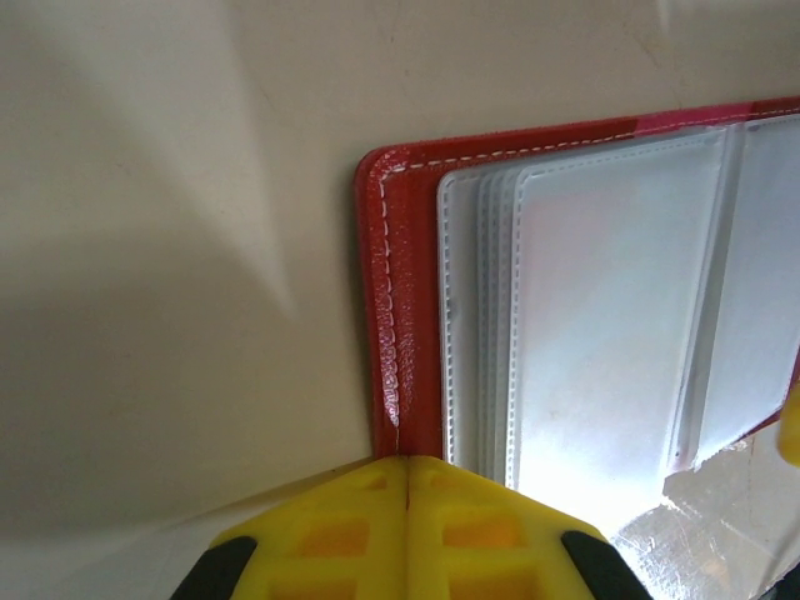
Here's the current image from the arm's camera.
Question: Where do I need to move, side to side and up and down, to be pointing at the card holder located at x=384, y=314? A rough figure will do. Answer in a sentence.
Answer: Correction is 0 cm left and 4 cm up.

